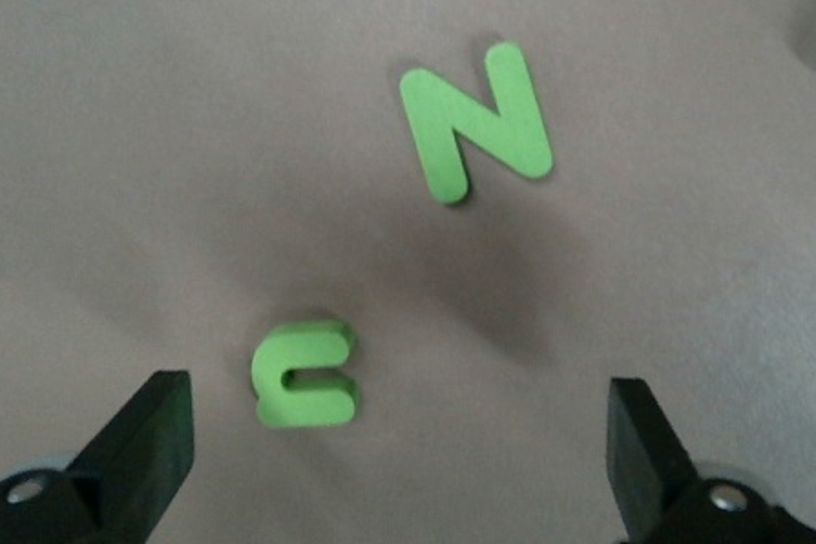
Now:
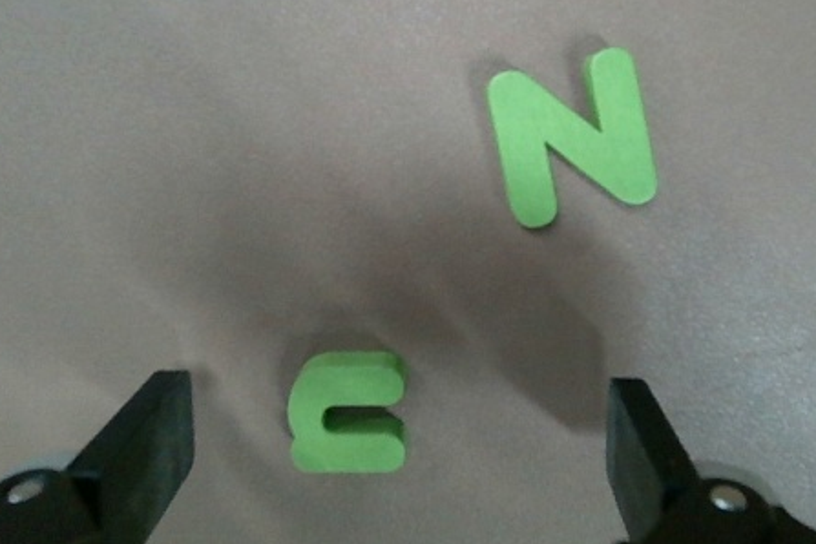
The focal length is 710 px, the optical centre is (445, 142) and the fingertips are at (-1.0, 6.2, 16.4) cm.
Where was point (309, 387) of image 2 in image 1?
[269, 353]
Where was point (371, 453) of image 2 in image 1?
[326, 408]
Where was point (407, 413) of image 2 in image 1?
[356, 371]
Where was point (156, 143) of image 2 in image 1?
[129, 151]
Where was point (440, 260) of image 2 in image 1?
[374, 236]
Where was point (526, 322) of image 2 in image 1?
[453, 286]
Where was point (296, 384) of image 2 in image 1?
[258, 351]
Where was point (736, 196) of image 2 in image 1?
[628, 164]
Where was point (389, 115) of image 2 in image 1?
[323, 113]
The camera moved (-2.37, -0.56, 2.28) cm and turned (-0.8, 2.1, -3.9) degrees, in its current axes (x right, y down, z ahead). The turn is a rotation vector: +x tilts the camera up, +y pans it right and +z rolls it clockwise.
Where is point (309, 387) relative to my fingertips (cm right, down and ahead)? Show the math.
Same point in image 1: (269, 353)
Lens distortion: small
Without the rotation = (269, 353) rotated by (0.8, -2.1, 3.9) degrees = (228, 331)
Parallax in x = 228 - 309 = -81 px
Pixels from centre = 228 - 445 = -217 px
Depth = (focal length × move right - pixels from centre × move ahead) / parallax = (710 × (-2.37) - (-217) × 2.28) / (-81) = (-1682.7 - (-494.76)) / (-81) = -1187.94 / (-81) = 14.7 cm
Right of the camera = (x - centre x) × depth / focal length = (309 - 445) × 14.7 / 710 = -2.8 cm
Down from the camera = (y - centre y) × depth / focal length = (387 - 142) × 14.7 / 710 = 5.1 cm
Offset = (right, down, depth) - fingertips = (-2.8, 5.1, 14.7) - (-1.0, 6.2, 16.4) = (-1.8, -1.1, -1.7) cm
Between the fingers? maybe
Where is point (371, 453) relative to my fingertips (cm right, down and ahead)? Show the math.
Same point in image 1: (326, 408)
Lens distortion: small
Without the rotation = (326, 408) rotated by (0.8, -2.1, 3.9) degrees = (282, 389)
Parallax in x = 282 - 371 = -89 px
Pixels from centre = 282 - 445 = -163 px
Depth = (focal length × move right - pixels from centre × move ahead) / parallax = (710 × (-2.37) - (-163) × 2.28) / (-89) = (-1682.7 - (-371.64)) / (-89) = -1311.06 / (-89) = 14.7 cm
Right of the camera = (x - centre x) × depth / focal length = (371 - 445) × 14.7 / 710 = -1.5 cm
Down from the camera = (y - centre y) × depth / focal length = (453 - 142) × 14.7 / 710 = 6.4 cm
Offset = (right, down, depth) - fingertips = (-1.5, 6.4, 14.7) - (-1.0, 6.2, 16.4) = (-0.5, 0.2, -1.7) cm
Between the fingers? yes
